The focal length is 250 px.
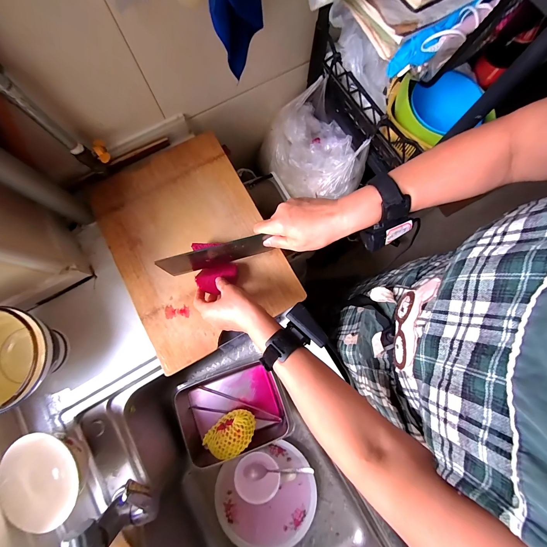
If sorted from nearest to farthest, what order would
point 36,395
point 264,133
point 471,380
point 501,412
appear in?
point 501,412 → point 471,380 → point 36,395 → point 264,133

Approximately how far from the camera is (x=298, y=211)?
0.347 m

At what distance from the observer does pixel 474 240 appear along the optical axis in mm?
238

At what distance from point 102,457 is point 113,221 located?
47.3 cm

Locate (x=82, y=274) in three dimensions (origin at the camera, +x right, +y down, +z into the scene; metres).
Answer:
(-0.395, 0.002, 0.522)

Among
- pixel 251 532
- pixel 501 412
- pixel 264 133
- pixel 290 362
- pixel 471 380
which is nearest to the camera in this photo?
pixel 501 412

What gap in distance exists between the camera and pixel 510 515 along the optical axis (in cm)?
14.6

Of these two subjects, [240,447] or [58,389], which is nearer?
[58,389]

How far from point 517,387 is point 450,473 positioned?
91mm

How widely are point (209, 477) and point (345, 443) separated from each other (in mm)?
605

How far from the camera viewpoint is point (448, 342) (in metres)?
0.219

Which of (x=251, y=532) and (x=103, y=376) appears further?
(x=251, y=532)

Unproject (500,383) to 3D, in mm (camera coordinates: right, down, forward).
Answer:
(155, 75, 171)

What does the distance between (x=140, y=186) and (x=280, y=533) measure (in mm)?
875

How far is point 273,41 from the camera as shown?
588mm

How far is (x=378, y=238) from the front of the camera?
358mm

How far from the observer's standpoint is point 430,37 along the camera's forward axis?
0.372 m

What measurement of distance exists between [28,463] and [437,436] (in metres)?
0.612

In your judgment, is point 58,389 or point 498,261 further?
point 58,389

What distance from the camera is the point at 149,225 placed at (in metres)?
0.536

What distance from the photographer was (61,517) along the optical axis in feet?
1.304

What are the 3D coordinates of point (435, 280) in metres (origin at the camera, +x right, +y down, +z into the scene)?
(0.194, 0.009, 0.302)

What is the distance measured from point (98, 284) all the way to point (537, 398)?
0.671 meters
